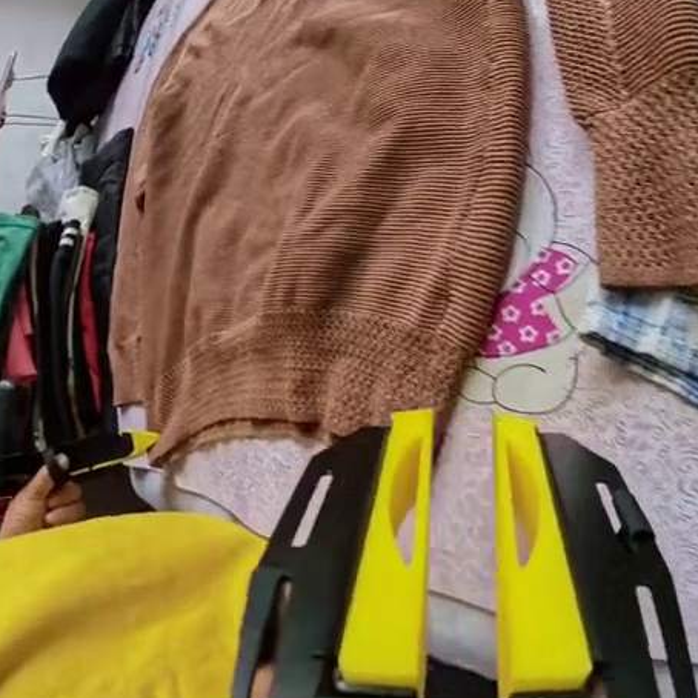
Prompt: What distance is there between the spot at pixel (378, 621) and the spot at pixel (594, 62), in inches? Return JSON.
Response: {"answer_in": 9.8}

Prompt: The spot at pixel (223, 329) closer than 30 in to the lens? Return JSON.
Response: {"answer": true}

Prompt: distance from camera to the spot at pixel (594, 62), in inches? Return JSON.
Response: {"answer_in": 6.7}

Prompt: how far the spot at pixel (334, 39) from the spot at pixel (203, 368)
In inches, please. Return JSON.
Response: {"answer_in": 13.2}

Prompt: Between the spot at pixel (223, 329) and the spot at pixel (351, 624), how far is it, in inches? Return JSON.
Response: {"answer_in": 15.1}

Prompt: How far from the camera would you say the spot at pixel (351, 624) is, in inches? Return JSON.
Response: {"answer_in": 2.4}

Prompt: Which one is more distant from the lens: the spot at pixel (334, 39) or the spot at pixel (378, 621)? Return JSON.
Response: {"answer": "spot at pixel (334, 39)"}

